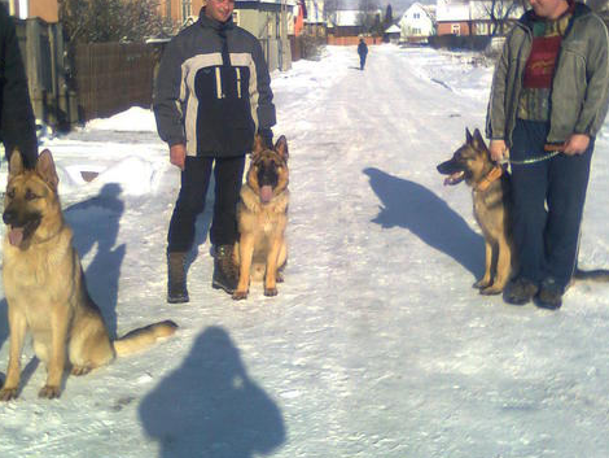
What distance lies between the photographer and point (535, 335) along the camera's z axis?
453 centimetres

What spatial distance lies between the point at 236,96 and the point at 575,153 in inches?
87.4

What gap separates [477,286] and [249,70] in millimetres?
2216

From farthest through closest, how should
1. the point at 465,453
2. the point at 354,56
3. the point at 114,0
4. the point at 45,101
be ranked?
the point at 354,56 → the point at 114,0 → the point at 45,101 → the point at 465,453

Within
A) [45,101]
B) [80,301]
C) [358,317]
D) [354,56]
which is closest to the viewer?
[80,301]

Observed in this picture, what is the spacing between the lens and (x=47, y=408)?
356 cm

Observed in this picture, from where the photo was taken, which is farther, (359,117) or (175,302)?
(359,117)

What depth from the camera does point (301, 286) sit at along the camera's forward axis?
5.46 metres

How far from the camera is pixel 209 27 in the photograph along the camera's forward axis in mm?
4958

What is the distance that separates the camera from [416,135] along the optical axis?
1337 cm

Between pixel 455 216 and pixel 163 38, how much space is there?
14.6 m

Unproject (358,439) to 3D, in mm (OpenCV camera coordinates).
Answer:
(231, 909, 3317)

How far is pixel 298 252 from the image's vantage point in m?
6.32

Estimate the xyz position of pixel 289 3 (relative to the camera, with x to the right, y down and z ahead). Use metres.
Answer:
(-1.14, -17.41, 56.92)

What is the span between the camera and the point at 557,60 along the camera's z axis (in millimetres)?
4666

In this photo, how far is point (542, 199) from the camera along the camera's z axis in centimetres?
494

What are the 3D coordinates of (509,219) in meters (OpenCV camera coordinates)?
(1.40, -0.07, 5.19)

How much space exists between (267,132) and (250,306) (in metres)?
1.23

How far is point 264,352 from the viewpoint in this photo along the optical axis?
4.25m

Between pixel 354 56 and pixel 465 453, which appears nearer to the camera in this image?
pixel 465 453

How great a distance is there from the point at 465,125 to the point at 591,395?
1155 cm

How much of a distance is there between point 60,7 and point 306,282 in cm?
1530

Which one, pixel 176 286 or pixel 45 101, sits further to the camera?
pixel 45 101
